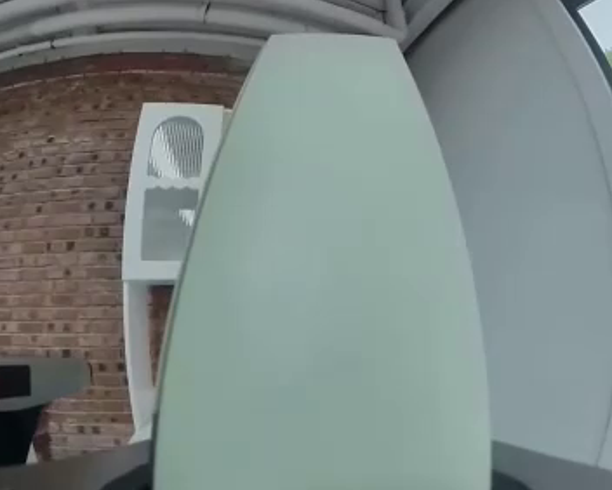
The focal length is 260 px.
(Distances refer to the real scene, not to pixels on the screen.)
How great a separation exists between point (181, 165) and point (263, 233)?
950mm

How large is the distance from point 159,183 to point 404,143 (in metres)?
0.929

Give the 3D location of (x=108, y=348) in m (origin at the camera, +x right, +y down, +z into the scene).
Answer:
(-0.860, 0.407, 0.923)

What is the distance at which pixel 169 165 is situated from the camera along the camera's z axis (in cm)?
86.1

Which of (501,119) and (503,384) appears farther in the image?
(501,119)

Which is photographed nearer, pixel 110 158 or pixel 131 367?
pixel 131 367

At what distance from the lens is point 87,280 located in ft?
3.129

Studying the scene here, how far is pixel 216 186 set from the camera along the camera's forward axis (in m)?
0.075

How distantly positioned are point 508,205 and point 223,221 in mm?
1119

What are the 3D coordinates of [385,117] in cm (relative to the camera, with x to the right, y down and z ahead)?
(2.6, -4.5, 8.7)

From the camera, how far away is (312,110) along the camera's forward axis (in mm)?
90

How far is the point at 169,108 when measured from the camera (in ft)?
2.913

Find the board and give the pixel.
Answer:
(325, 346)

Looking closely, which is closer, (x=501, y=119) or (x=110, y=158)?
(x=501, y=119)

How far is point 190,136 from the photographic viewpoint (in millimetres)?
902

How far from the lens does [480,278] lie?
92.8 cm

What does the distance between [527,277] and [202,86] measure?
1.692 meters

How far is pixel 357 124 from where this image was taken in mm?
85
